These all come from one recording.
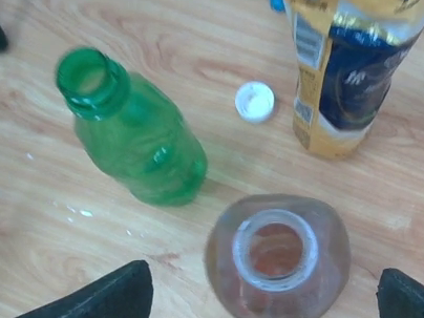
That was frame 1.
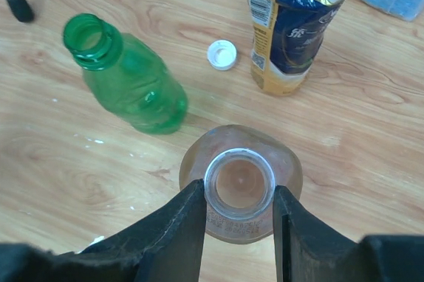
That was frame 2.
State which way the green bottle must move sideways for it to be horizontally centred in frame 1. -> Right.
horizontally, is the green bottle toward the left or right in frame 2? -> Left.
